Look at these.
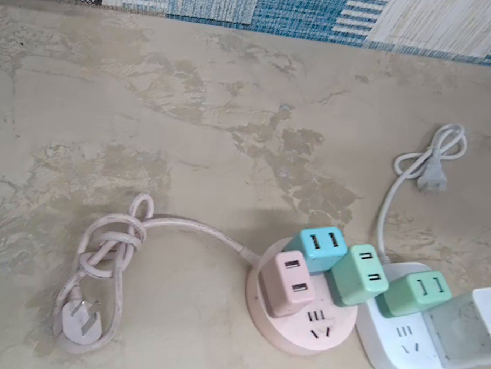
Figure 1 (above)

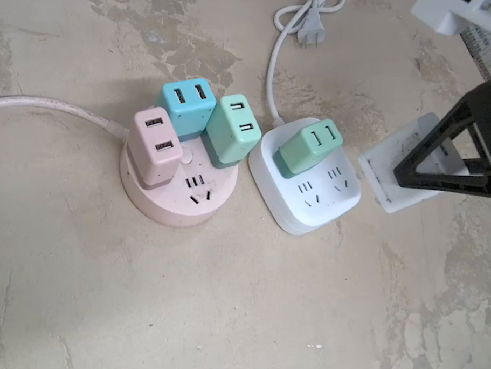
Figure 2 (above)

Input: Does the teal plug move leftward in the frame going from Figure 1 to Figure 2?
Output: yes
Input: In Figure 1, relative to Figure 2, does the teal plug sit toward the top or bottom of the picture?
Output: bottom
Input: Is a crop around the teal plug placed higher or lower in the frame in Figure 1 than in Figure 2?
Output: lower
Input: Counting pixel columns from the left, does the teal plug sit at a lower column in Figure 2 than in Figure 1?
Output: yes
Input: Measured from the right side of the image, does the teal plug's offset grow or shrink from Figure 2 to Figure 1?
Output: shrink
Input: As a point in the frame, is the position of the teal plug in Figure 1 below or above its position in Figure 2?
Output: below
